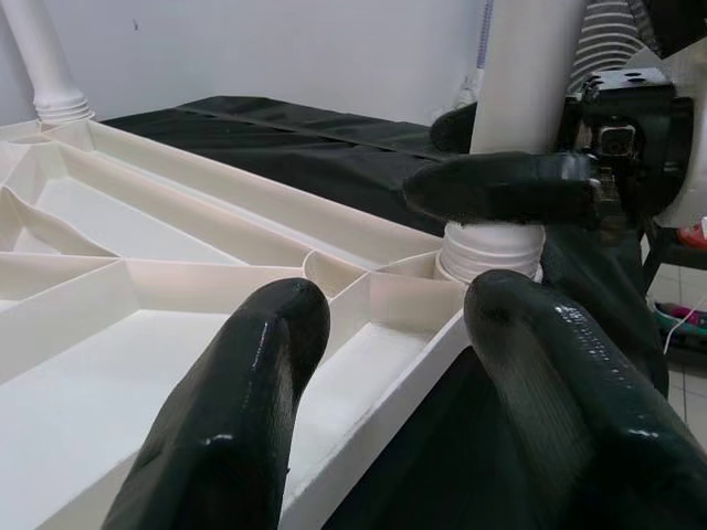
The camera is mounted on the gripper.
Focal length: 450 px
direct distance the surface at (577, 124)–the surface at (124, 337) (cm)	21.2
direct distance the surface at (276, 472)–the surface at (6, 267) (cm)	22.8
direct distance the surface at (531, 95)–the surface at (159, 277) (cm)	17.5
sensor-to-surface at (577, 124) distance (cm)	18.2
z offset the surface at (124, 337) from the surface at (531, 95) (cm)	2.8
lens-to-surface at (24, 151) distance (cm)	33.1
depth of the surface at (6, 267) (cm)	22.3
the surface at (276, 472) depth from viewpoint (cm)	6.7
